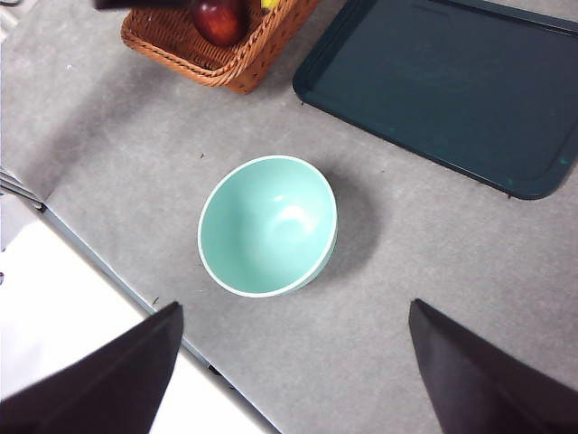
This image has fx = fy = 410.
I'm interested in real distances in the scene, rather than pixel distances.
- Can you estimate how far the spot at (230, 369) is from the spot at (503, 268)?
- 235 mm or so.
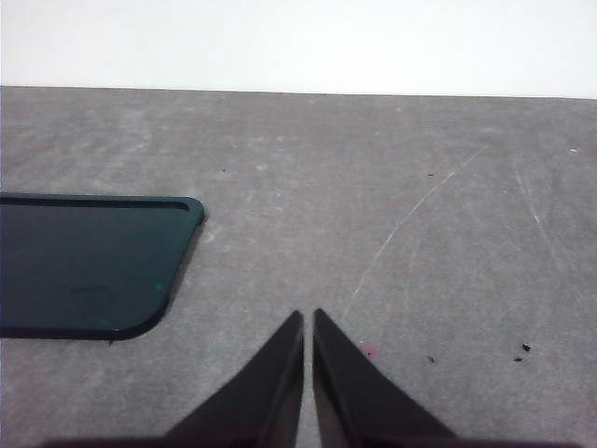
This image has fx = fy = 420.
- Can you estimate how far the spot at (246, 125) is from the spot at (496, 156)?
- 318 mm or so.
